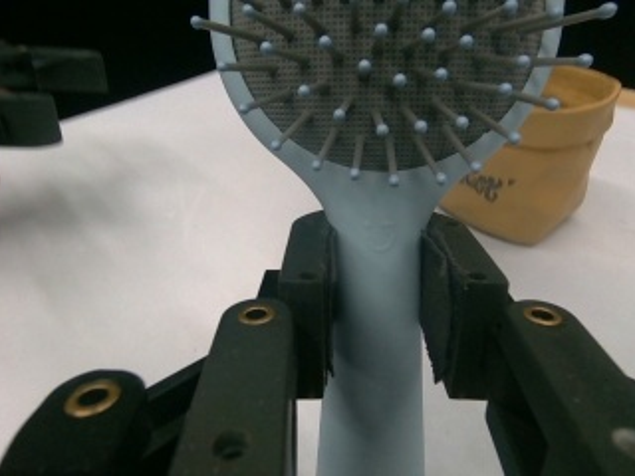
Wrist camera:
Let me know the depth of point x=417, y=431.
9.6 centimeters
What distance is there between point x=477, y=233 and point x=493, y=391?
17.9 centimeters
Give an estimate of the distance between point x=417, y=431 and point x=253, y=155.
27.7 centimeters
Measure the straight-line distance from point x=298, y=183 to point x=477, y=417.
19.1 centimeters
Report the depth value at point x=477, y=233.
23.8 centimeters
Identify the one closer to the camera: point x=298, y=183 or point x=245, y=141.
point x=298, y=183
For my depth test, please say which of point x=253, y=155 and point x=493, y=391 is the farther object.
point x=253, y=155
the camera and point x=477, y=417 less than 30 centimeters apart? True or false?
true
